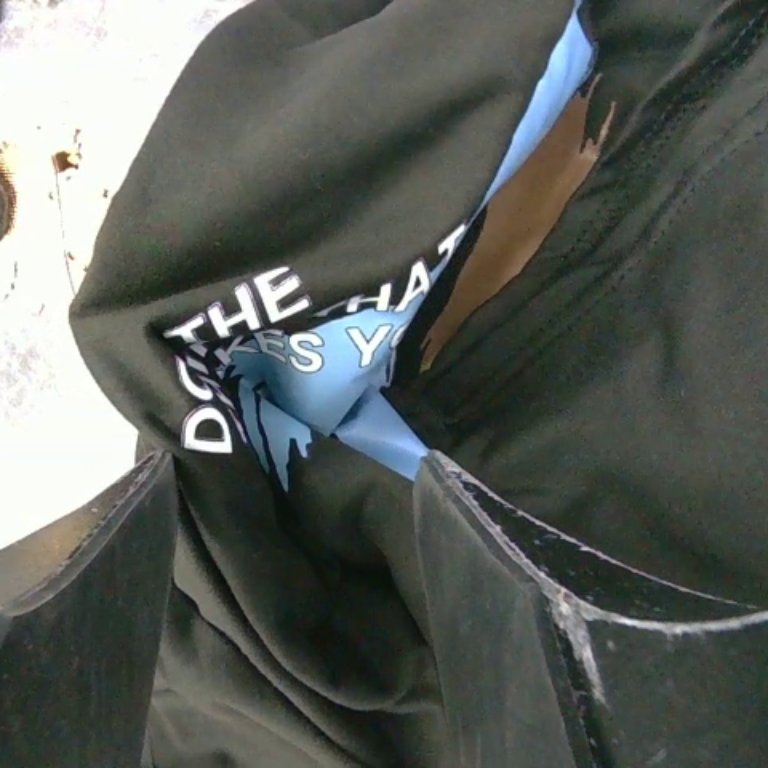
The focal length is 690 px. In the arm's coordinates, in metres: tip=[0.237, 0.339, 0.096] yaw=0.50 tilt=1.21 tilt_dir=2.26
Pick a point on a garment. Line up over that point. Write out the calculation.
Garment: pixel (703, 391)
Going straight down, the gripper lands at: (348, 481)
Gap right in the image ≈ 0.083 m
Gap up in the image ≈ 0.022 m
Image right, in the arm's axes = (cos(yaw), sin(yaw)) = (cos(0.50), sin(0.50)) = (0.878, 0.479)
Image up, in the arm's axes = (-sin(yaw), cos(yaw)) = (-0.479, 0.878)
Move = gap right × image right + gap up × image up = 0.083 × (0.878, 0.479) + 0.022 × (-0.479, 0.878) = (0.062, 0.059) m
Goal = tip + move = (0.237, 0.339) + (0.062, 0.059) = (0.299, 0.398) m
Distance to move = √(0.062² + 0.059²) = 0.086 m
Lined up to begin with (within 0.02 m)? 0.086 ≥ 0.02, so no
